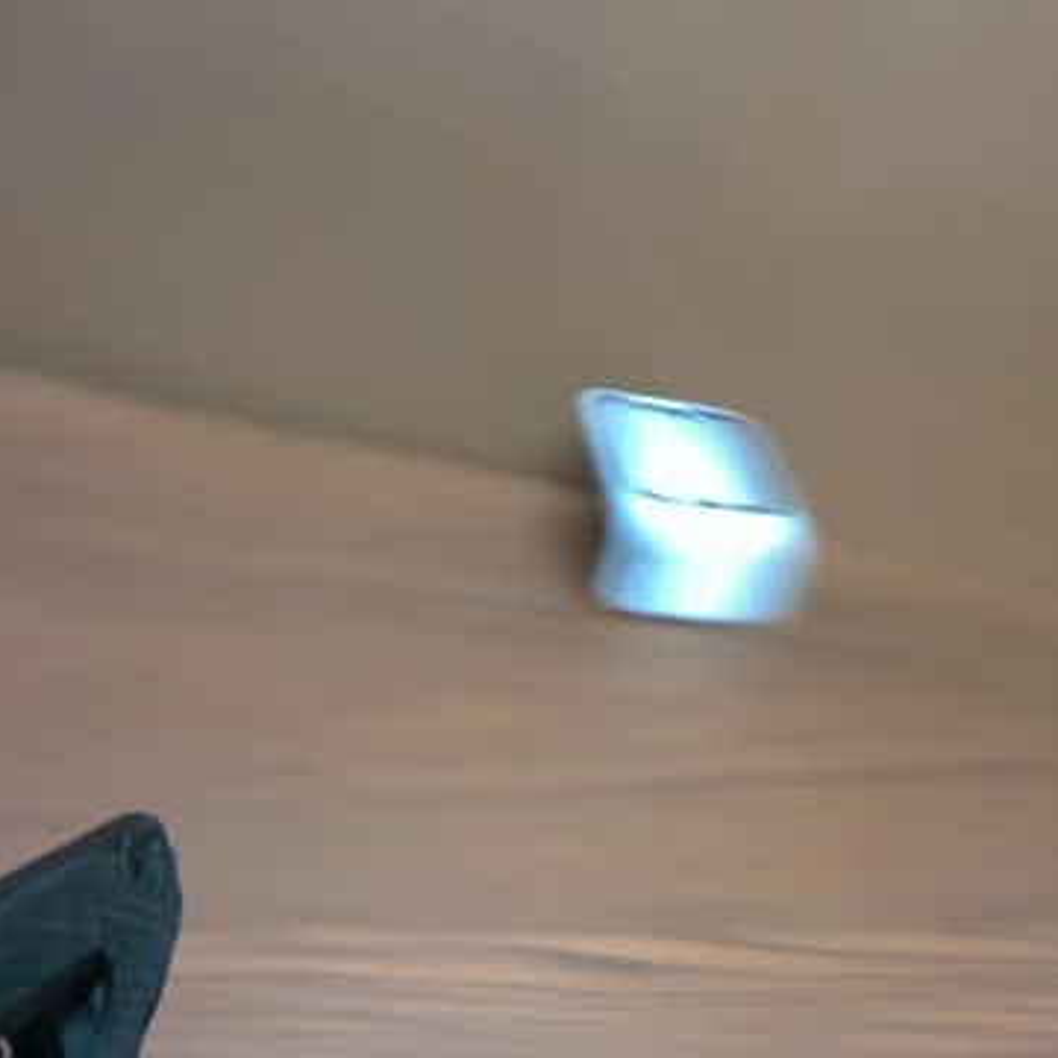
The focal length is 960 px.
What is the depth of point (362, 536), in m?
0.503
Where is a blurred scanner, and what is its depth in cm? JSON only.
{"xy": [692, 509], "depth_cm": 51.6}
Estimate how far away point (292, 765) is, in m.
0.349
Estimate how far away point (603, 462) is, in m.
0.548
